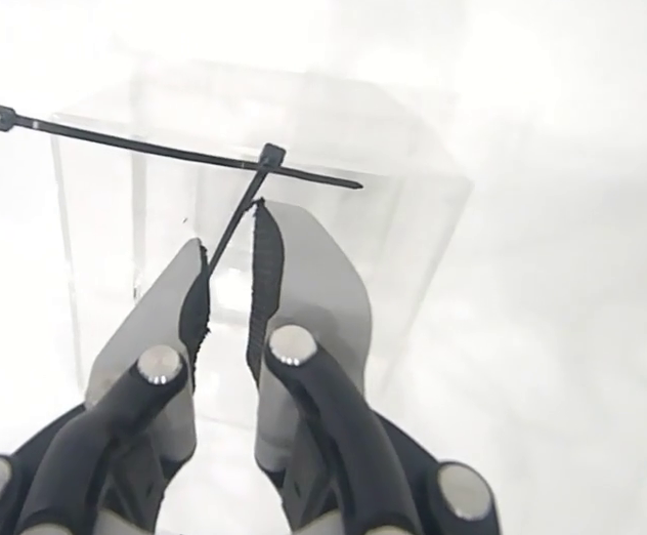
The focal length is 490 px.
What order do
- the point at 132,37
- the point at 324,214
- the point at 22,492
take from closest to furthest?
the point at 22,492 → the point at 132,37 → the point at 324,214

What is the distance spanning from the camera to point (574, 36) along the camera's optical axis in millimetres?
125

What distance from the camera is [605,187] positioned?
5.80 inches

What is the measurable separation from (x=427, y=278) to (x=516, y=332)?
1.51 inches

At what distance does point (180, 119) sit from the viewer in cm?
13.3

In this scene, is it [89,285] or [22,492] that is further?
[89,285]

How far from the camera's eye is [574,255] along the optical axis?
0.525 ft

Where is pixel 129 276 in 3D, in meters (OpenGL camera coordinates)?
(-0.073, -0.003, -0.165)

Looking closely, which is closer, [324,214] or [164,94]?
[164,94]

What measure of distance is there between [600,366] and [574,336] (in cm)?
1.7

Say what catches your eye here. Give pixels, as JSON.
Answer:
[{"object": "clear block", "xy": [391, 161]}]

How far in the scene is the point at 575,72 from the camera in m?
0.130

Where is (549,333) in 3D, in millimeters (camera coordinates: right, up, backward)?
(75, -21, -177)

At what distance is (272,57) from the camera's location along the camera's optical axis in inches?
4.91

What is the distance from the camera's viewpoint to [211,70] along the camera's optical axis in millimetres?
126

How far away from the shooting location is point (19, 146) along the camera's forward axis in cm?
13.7

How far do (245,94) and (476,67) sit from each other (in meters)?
0.061
